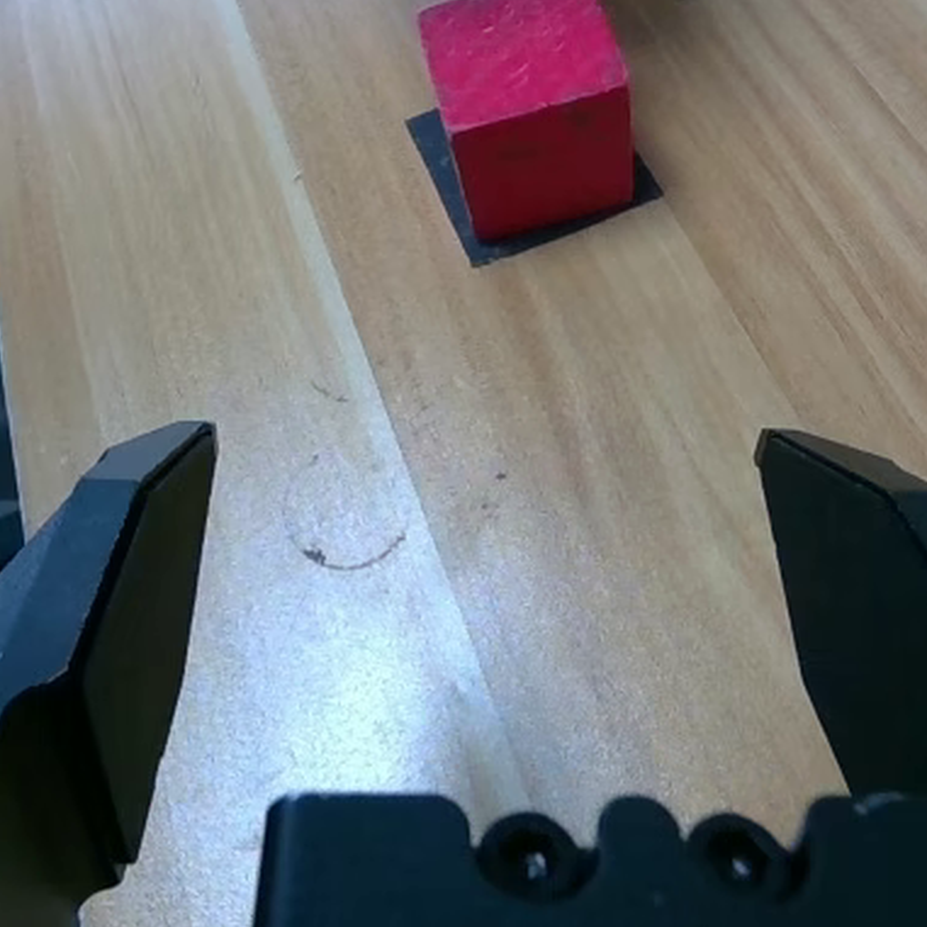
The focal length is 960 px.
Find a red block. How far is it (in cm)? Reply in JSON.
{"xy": [526, 66], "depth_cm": 20.2}
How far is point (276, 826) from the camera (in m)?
0.061
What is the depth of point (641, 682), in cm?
17.4
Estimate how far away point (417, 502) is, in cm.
20.2
